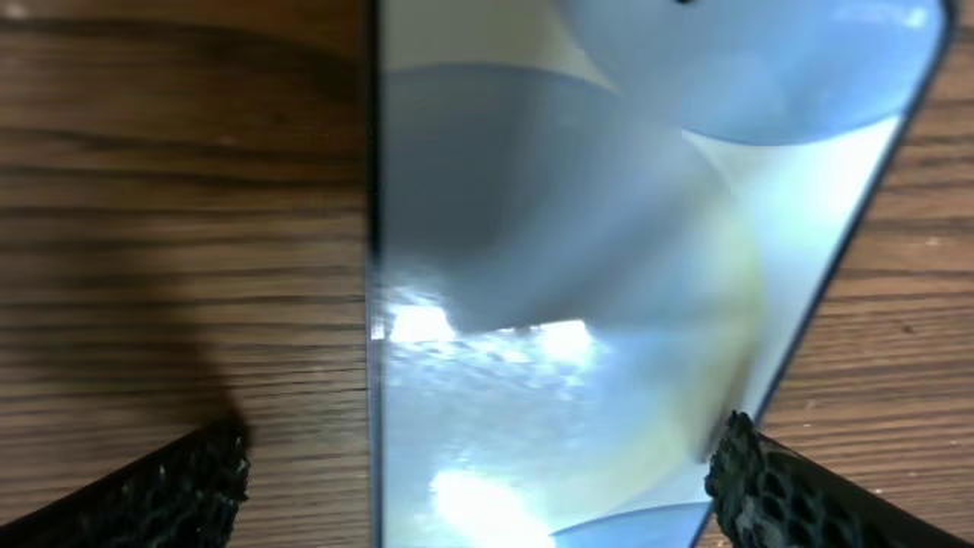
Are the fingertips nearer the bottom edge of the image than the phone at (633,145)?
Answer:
yes
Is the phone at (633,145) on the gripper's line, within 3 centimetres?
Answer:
no
